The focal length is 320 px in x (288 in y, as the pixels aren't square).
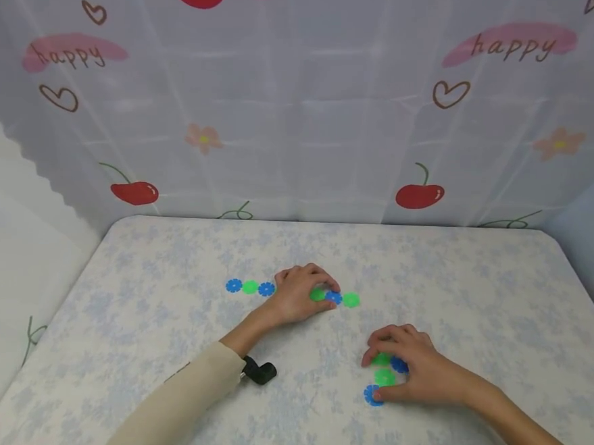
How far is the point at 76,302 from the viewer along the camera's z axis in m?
0.626

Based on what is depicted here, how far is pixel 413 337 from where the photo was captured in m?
0.503

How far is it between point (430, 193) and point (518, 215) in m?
0.207

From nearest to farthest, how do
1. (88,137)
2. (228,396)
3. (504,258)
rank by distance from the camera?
(228,396)
(88,137)
(504,258)

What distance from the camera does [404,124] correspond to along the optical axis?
0.537 m

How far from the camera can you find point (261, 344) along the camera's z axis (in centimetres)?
56.2

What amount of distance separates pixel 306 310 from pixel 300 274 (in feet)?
0.248

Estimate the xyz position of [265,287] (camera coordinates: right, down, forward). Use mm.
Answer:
(-63, 143, 636)

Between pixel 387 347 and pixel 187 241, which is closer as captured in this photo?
pixel 387 347

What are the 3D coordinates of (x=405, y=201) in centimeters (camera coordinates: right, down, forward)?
(22.9, -5.0, 68.6)

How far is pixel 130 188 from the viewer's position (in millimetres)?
707

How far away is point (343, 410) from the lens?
480mm

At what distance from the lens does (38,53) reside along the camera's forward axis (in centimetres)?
47.1

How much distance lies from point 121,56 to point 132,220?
422mm

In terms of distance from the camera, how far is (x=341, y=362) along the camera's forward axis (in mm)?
530

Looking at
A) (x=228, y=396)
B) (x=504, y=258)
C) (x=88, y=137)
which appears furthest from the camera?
(x=504, y=258)

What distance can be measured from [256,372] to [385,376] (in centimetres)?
20.4

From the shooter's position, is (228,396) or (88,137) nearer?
(228,396)

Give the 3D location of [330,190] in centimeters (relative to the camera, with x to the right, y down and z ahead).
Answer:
(7.0, -7.6, 68.0)

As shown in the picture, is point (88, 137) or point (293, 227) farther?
point (293, 227)

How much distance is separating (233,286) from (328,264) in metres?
0.200

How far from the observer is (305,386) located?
19.98 inches

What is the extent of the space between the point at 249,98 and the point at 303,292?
36.4 cm
